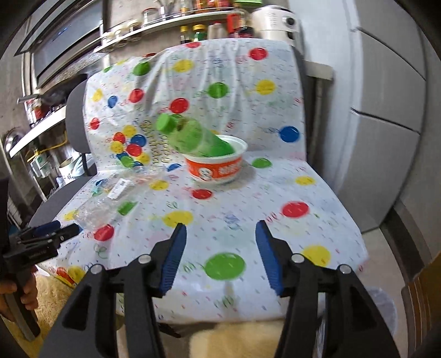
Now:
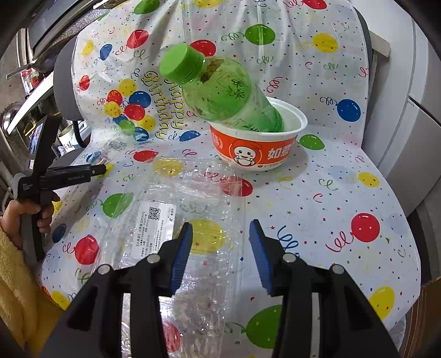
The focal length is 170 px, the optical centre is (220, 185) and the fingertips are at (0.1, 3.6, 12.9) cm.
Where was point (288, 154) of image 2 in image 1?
[237, 172]
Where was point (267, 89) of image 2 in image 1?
[225, 130]
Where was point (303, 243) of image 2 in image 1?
[242, 220]
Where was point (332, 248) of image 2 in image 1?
[266, 223]
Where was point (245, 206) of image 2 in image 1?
[206, 204]
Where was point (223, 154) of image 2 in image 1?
[194, 175]
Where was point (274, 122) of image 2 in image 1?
[222, 150]
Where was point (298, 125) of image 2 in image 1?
[241, 150]
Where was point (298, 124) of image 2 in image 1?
[240, 150]
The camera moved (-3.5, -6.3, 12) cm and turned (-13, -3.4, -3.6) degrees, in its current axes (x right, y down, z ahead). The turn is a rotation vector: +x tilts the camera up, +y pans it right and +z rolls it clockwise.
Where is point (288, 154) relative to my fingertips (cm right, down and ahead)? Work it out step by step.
Match in image 1: (237, 172)
Lens distortion: too large to triangulate
Depth ~ 21.5 cm
Right of the camera ~ 9.2 cm
Down from the camera ~ -4.2 cm
Offset = (right, down, depth) - fingertips = (9.2, -4.2, 21.5) - (0.1, 3.6, 12.9) = (9.1, -7.8, 8.6) cm
Would the fingertips close on that exact spot? no
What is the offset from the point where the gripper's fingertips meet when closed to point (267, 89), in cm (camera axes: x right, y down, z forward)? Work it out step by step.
Match in image 1: (225, 130)
Lens distortion: too large to triangulate
Depth ~ 25.8 cm
Right of the camera ~ 8.4 cm
Down from the camera ~ -17.1 cm
Offset = (right, down, depth) - fingertips = (8.4, -17.1, 25.8) - (0.1, 3.6, 12.9) = (8.3, -20.7, 12.9) cm
Would the fingertips close on that exact spot? no
